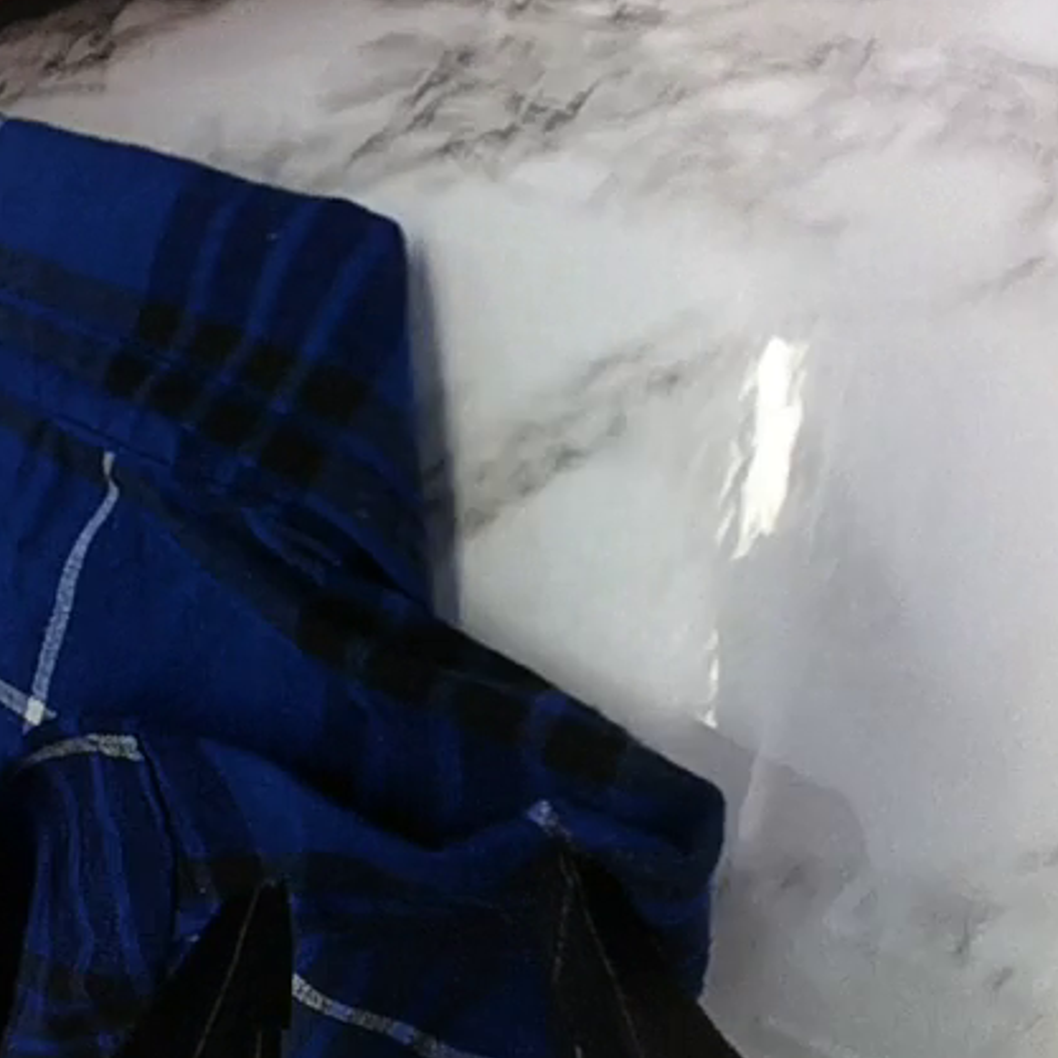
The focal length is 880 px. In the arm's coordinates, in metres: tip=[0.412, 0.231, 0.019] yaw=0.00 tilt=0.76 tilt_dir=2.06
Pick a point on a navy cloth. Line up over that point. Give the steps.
Navy cloth: pixel (59, 663)
Going straight down, the gripper lands at: (418, 919)
Offset right in the picture ≈ -0.060 m
Offset up in the picture ≈ 0.031 m
Picture right, in the arm's axes = (cos(yaw), sin(yaw)) = (cos(0.00), sin(0.00)) = (1.000, 0.000)
Picture up, in the arm's axes = (-sin(yaw), cos(yaw)) = (0.000, 1.000)
Move = offset right · picture right + offset up · picture up = -0.060 · (1.000, 0.000) + 0.031 · (0.000, 1.000) = (-0.060, 0.031) m
Target = tip + move = (0.412, 0.231) + (-0.060, 0.031) = (0.352, 0.262) m
Length of the move = √((-0.060)² + 0.031²) = 0.068 m
Lined up to begin with (within 0.02 m)? 0.068 ≥ 0.02, so no
